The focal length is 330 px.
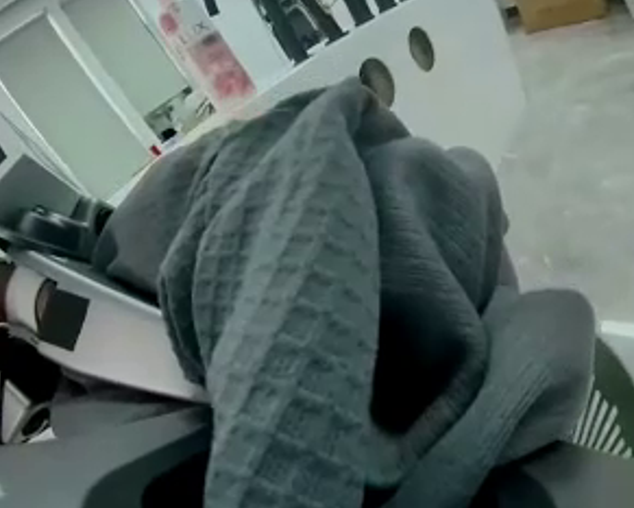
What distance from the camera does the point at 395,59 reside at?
592mm

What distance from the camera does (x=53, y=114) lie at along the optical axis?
2569mm

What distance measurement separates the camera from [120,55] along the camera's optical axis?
9.254ft

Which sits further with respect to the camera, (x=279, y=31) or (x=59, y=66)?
(x=59, y=66)

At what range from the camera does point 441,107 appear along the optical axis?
2.277 ft

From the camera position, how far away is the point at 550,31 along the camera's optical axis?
1457 mm

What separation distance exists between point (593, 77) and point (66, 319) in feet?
5.137

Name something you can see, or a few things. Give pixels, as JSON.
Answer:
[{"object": "cloth", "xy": [306, 347]}]

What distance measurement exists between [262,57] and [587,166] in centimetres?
378.3

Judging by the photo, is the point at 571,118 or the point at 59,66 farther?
the point at 59,66

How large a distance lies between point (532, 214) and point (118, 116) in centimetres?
362.1

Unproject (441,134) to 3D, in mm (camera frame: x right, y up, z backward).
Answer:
(286, 276, -701)

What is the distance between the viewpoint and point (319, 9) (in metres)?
0.516

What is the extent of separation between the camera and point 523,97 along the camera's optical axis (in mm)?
1009

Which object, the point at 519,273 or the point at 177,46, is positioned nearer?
the point at 177,46

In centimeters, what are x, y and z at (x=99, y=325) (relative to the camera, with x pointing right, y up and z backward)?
(-7.1, -2.4, -9.7)

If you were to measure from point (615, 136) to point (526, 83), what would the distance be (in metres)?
0.632

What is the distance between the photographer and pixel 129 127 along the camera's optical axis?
2.985 m
